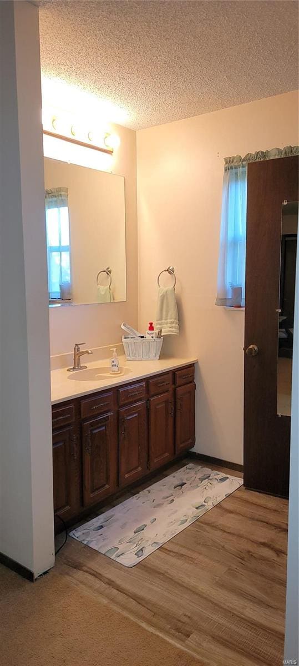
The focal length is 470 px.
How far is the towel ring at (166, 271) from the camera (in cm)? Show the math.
Edges: (173, 267), (173, 287)
True size ~ 15.8 cm
Size in the image = 287 - 267 = 20 px
Depth = focal length * true size / size in the image = 470 * 15.8 / 20 = 371.3 cm
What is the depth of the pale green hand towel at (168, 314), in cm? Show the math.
Edges: (165, 287), (167, 335)
True size ~ 36.2 cm
Size in the image = sqrt((167 - 165)**2 + (335 - 287)**2) = 48 px
Depth = focal length * true size / size in the image = 470 * 36.2 / 48 = 354.5 cm
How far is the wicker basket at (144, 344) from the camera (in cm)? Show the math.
Edges: (122, 341), (163, 341)
True size ~ 30.4 cm
Size in the image = 163 - 122 = 41 px
Depth = focal length * true size / size in the image = 470 * 30.4 / 41 = 348.5 cm
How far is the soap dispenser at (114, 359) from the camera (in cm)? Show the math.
Edges: (113, 348), (115, 373)
True size ~ 17.2 cm
Size in the image = sqrt((115 - 113)**2 + (373 - 348)**2) = 25 px
Depth = focal length * true size / size in the image = 470 * 17.2 / 25 = 323.4 cm
